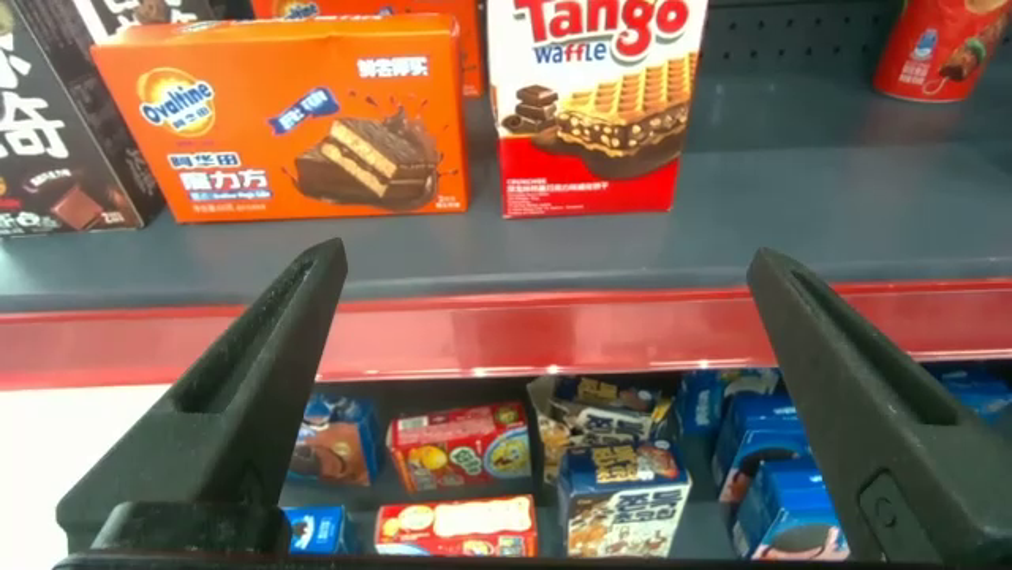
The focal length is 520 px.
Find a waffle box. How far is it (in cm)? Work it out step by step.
Position in the image: (592, 60)
Edges: (494, 109), (688, 109)
Size in pixels = 688 - 494 = 194 px
True size ≈ 9.7 cm
Depth = focal length × true size / size in pixels = 520 × 9.7 / 194 = 26.0 cm
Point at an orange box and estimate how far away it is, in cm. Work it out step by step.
Position in the image: (293, 117)
Edges: (128, 125), (460, 112)
Size in pixels = √((460 - 128)² + (125 - 112)²) = 332 px
True size ≈ 17.4 cm
Depth = focal length × true size / size in pixels = 520 × 17.4 / 332 = 27.3 cm
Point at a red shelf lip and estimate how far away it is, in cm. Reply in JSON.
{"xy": [680, 330], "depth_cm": 25.4}
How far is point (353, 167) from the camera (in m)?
0.280
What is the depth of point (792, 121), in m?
0.386
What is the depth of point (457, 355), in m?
0.260
